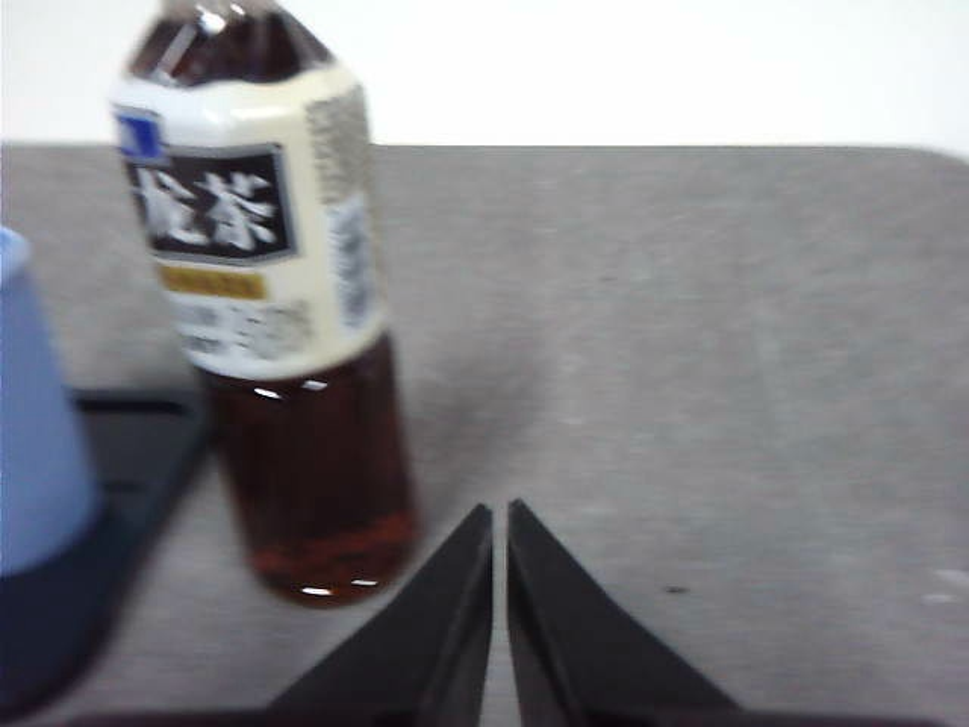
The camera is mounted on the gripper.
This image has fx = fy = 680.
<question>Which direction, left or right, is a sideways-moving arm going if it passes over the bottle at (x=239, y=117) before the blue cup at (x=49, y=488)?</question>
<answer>Left.</answer>
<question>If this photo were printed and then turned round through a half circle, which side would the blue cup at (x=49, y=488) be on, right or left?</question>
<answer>Right.</answer>
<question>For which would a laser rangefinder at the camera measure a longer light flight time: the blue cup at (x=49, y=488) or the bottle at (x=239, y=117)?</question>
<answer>The blue cup.</answer>
